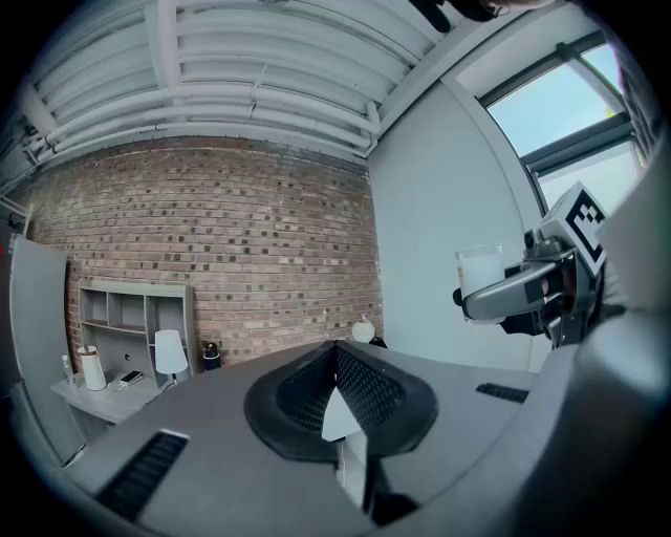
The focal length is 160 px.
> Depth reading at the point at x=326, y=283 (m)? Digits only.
1.14
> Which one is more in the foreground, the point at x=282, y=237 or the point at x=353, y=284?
point at x=282, y=237
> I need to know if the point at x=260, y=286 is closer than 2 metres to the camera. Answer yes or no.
yes
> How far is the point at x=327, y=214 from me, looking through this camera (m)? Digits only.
1.23
